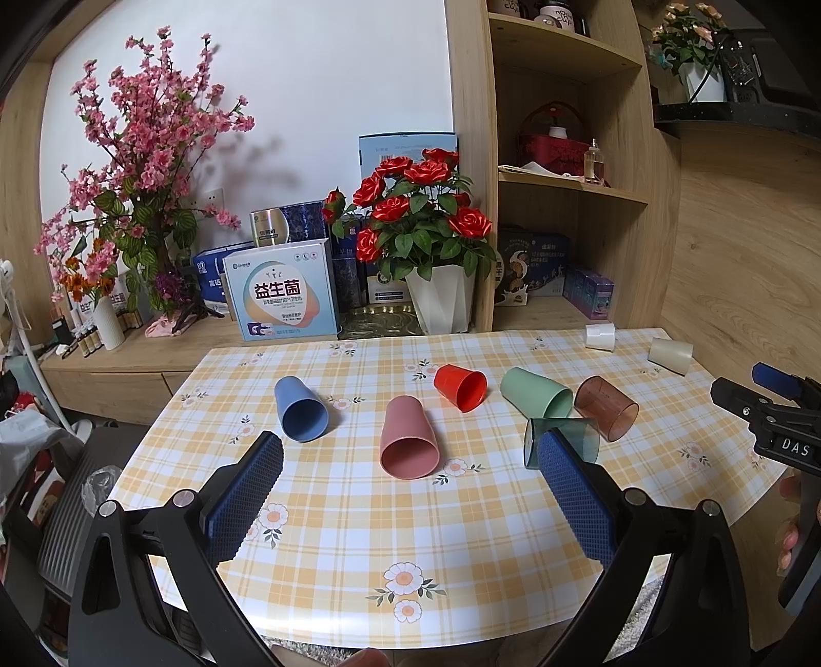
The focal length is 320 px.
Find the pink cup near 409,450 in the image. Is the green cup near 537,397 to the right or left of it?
right
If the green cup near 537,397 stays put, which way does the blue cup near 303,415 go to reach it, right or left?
right
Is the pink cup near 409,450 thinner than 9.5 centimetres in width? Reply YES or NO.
YES
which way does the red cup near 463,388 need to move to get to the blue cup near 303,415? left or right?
left
